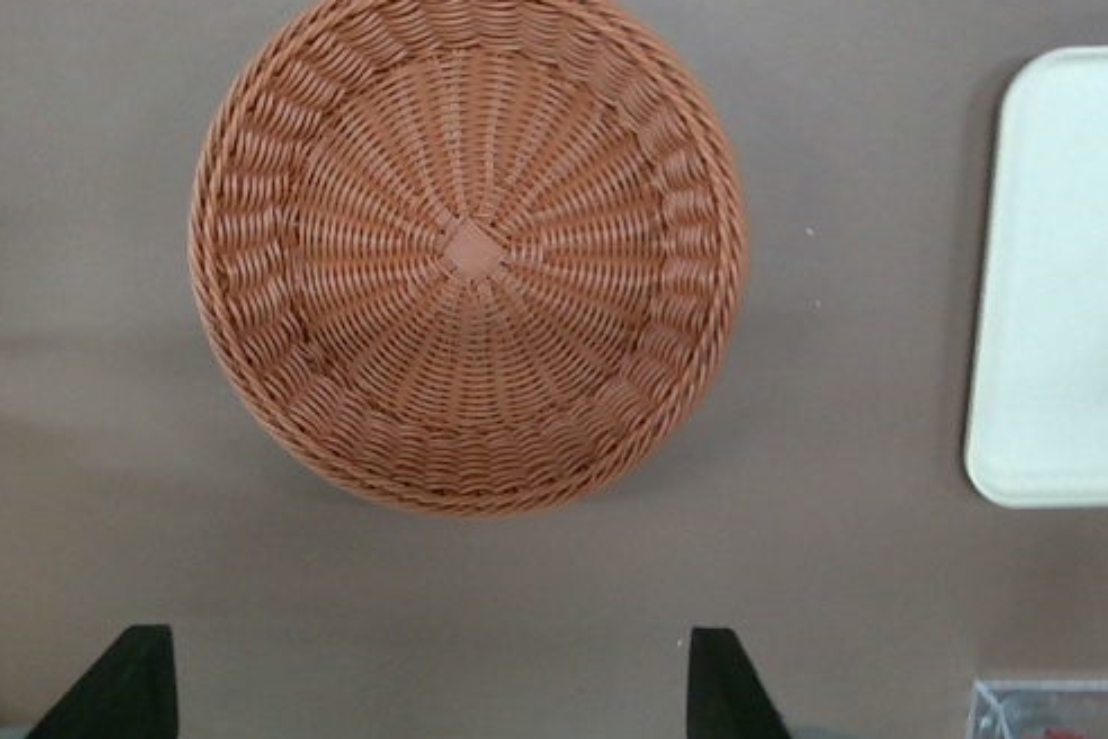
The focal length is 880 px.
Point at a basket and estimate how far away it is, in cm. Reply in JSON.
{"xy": [465, 230], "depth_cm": 50.2}
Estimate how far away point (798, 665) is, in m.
0.575
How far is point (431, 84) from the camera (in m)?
0.484
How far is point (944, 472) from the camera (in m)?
0.539
